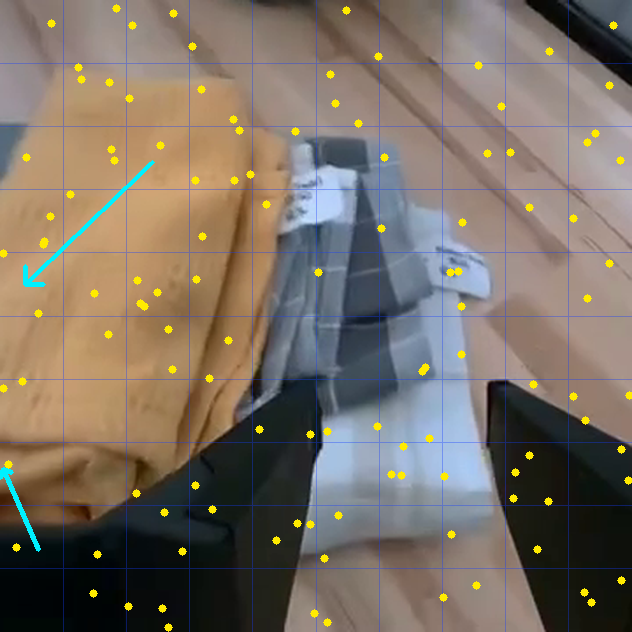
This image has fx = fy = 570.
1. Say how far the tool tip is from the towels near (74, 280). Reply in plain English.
From the end effector fingertips to the towels near (74, 280) it is 7.4 inches.
